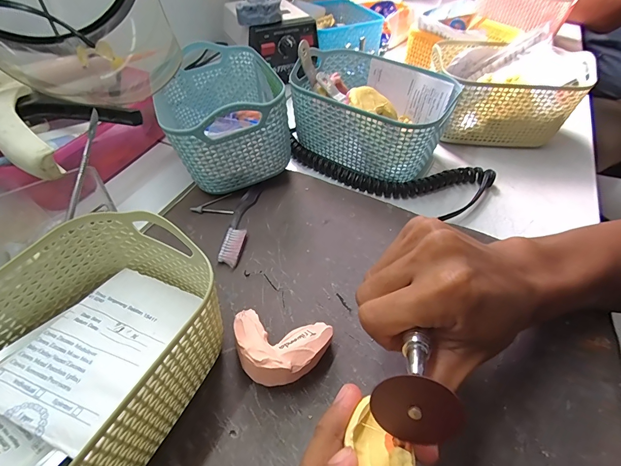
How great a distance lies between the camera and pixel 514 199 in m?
0.365

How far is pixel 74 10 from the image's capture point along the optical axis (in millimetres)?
609

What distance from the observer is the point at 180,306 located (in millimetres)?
234

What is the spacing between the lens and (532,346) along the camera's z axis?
0.828 feet

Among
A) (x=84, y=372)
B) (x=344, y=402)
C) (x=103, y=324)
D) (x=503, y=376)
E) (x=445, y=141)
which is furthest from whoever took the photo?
(x=445, y=141)

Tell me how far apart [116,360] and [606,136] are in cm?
131.6

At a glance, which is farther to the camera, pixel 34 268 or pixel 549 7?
pixel 549 7

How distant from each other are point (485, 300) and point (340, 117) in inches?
9.21

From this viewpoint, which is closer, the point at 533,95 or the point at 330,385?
the point at 330,385

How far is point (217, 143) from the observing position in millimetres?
294

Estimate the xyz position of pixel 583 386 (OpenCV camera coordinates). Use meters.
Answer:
(0.190, 0.107, 0.236)

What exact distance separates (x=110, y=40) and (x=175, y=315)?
0.918 ft

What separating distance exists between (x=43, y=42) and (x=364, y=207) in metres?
0.362

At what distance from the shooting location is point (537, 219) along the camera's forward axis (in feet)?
1.135

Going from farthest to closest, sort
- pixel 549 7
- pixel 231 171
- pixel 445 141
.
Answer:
pixel 549 7 → pixel 445 141 → pixel 231 171

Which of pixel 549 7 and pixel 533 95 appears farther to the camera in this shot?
pixel 549 7

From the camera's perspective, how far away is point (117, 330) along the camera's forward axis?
0.213 metres

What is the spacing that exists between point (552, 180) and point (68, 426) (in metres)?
0.485

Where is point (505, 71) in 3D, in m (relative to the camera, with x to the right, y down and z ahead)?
(0.250, -0.207, 0.435)

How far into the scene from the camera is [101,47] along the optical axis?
0.331 m

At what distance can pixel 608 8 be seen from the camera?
73.6 centimetres

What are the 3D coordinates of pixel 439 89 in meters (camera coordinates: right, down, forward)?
(0.138, -0.154, 0.364)

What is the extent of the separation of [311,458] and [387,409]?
0.125 ft
